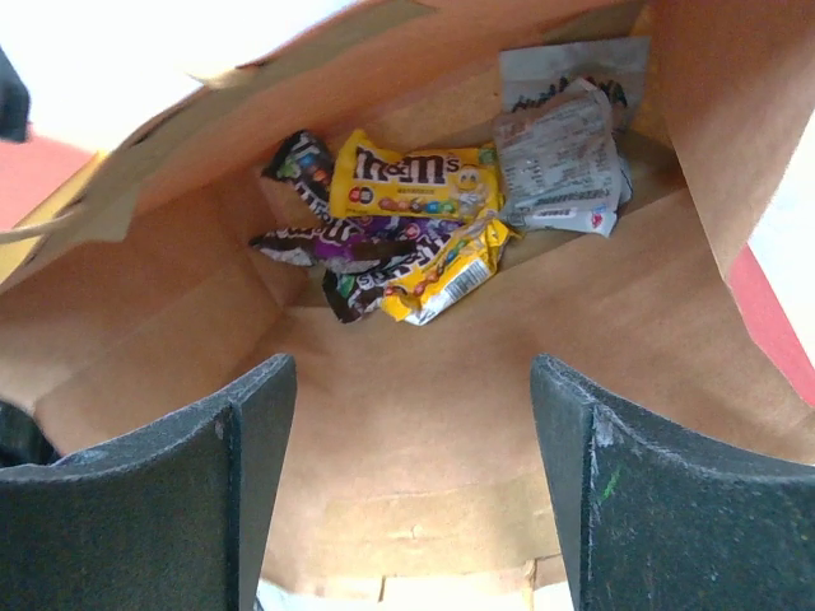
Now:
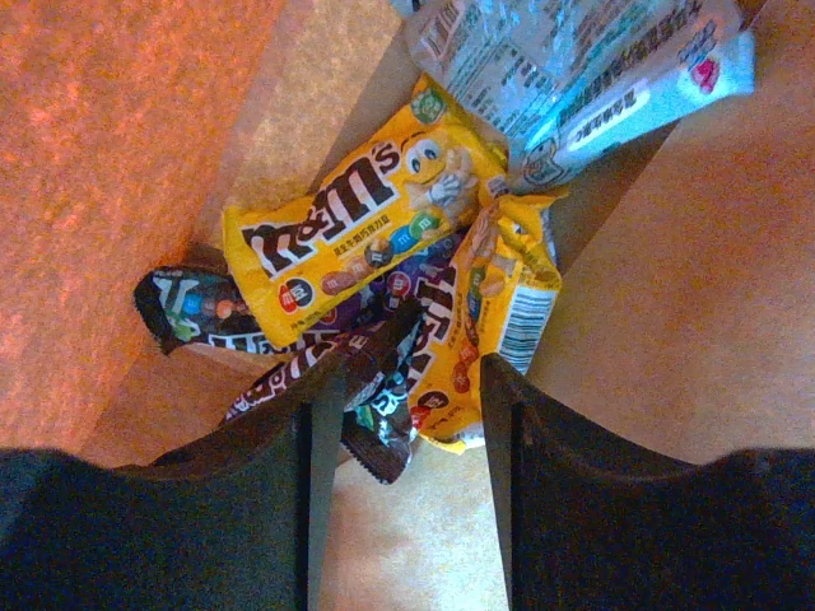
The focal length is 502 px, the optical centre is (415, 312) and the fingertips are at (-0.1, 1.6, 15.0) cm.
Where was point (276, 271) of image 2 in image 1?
[362, 177]
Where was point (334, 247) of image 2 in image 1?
[399, 187]
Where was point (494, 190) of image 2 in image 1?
[488, 215]
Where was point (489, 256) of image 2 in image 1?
[474, 237]
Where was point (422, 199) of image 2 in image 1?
[454, 195]
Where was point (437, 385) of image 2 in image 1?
[405, 285]
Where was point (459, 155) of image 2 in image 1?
[484, 188]
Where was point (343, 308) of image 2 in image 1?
[377, 220]
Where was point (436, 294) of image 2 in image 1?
[430, 245]
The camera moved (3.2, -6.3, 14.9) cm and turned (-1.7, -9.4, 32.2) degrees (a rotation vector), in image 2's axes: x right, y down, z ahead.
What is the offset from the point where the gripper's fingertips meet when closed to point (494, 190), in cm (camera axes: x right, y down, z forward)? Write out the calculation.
In image 1: (488, 215)
Lens distortion: small
Corrected for the turn = (488, 215) rotated by (1.7, 9.4, -32.2) degrees = (501, 149)
Parallax in y = 149 - 190 = -41 px
Pixels from centre = 149 - 312 = -163 px
Depth = (focal length * move down - pixels from centre * move ahead) / parallax = (502 * (-6.3) - (-163) * 14.9) / (-41) = (-3162.6 - (-2428.7)) / (-41) = -733.9 / (-41) = 17.9 cm
Right of the camera = (x - centre x) * depth / focal length = (494 - 415) * 17.9 / 502 = 2.8 cm
Down from the camera = (y - centre y) * depth / focal length = (190 - 312) * 17.9 / 502 = -4.4 cm
Offset = (right, down, depth) - fingertips = (2.8, -4.4, 17.9) - (-0.1, 1.6, 15.0) = (2.9, -6.0, 2.9) cm
Between the fingers? no
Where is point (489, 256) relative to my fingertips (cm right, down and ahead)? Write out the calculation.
In image 1: (474, 237)
Lens distortion: small
Corrected for the turn = (474, 237) rotated by (1.7, 9.4, -32.2) degrees = (500, 177)
Parallax in y = 177 - 256 = -79 px
Pixels from centre = 177 - 312 = -135 px
Depth = (focal length * move down - pixels from centre * move ahead) / parallax = (502 * (-6.3) - (-135) * 14.9) / (-79) = (-3162.6 - (-2011.5)) / (-79) = -1151.1 / (-79) = 14.6 cm
Right of the camera = (x - centre x) * depth / focal length = (489 - 415) * 14.6 / 502 = 2.2 cm
Down from the camera = (y - centre y) * depth / focal length = (256 - 312) * 14.6 / 502 = -1.6 cm
Offset = (right, down, depth) - fingertips = (2.2, -1.6, 14.6) - (-0.1, 1.6, 15.0) = (2.3, -3.2, -0.4) cm
Between the fingers? no
